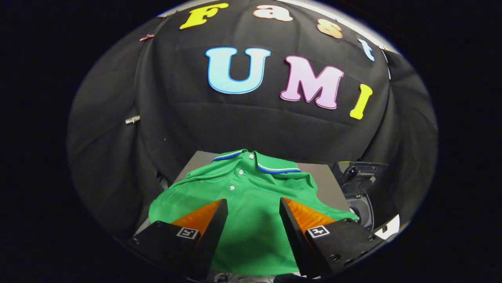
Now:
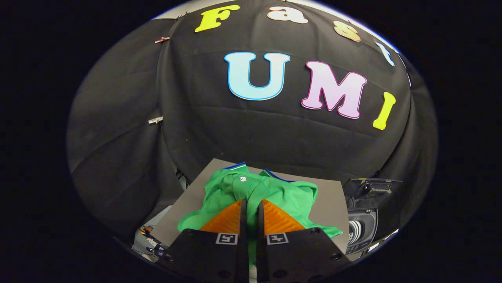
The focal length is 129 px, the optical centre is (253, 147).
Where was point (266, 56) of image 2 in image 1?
[247, 51]
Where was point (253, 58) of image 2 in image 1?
[234, 53]
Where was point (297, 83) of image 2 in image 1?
[277, 77]
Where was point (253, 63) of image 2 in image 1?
[234, 57]
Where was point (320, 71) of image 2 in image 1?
[298, 65]
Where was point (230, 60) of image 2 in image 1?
[211, 55]
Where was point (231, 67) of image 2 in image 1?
[212, 62]
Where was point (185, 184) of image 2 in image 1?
[167, 185]
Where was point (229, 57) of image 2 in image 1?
[210, 52]
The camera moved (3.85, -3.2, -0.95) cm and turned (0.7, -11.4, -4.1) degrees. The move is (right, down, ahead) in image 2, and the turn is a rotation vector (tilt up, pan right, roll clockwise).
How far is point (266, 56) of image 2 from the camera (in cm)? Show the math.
In image 1: (247, 51)
Lens distortion: too large to triangulate
Estimated depth ≈ 48.7 cm
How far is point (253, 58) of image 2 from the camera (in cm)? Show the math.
In image 1: (234, 53)
Lens distortion: too large to triangulate
Estimated depth ≈ 50.1 cm
